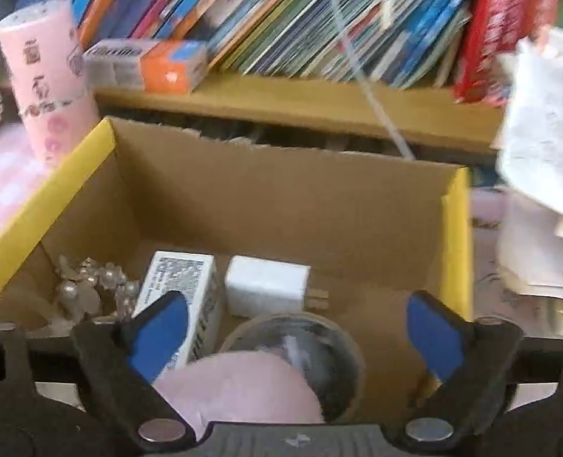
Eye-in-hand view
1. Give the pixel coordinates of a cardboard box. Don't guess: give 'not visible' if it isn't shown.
(286,199)
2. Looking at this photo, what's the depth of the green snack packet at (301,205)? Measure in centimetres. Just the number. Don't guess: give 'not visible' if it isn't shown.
not visible
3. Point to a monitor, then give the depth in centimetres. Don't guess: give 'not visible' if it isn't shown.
not visible
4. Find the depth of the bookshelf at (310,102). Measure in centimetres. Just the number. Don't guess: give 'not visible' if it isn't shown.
45.0
